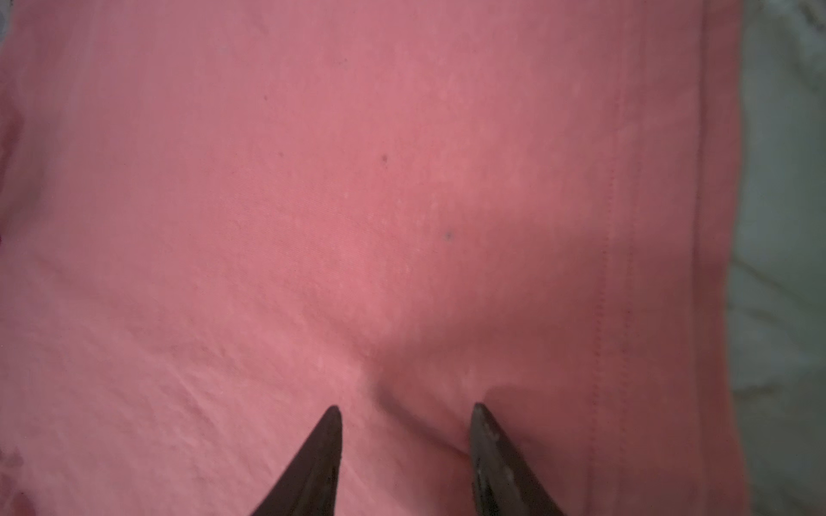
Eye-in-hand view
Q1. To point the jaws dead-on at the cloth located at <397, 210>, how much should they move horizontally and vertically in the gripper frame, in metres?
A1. Jog 0.002 m to the left and 0.050 m up.

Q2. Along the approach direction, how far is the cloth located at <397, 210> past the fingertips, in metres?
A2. Around 0.050 m to go.

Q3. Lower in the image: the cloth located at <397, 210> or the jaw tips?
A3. The jaw tips are lower in the image.

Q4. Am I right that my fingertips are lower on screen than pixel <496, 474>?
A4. No.

